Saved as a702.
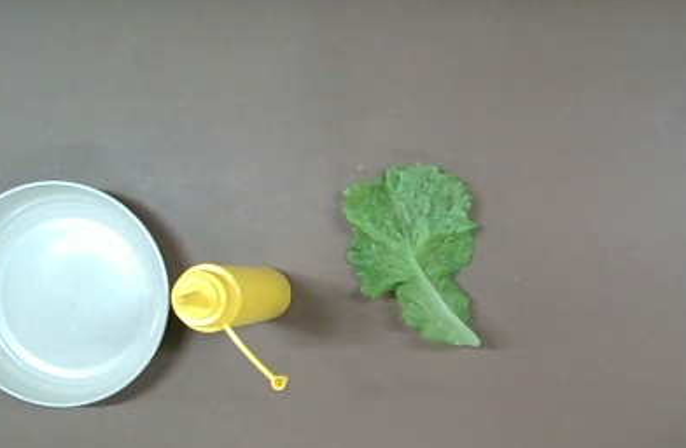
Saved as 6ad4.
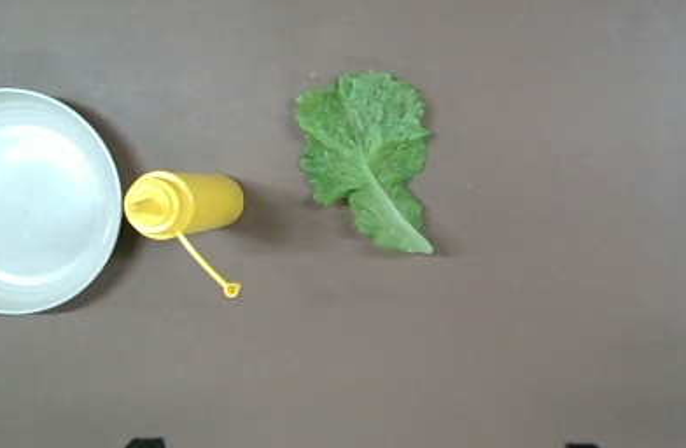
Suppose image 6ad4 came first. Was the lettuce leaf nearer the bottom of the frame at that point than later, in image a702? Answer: No
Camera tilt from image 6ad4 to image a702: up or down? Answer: Up
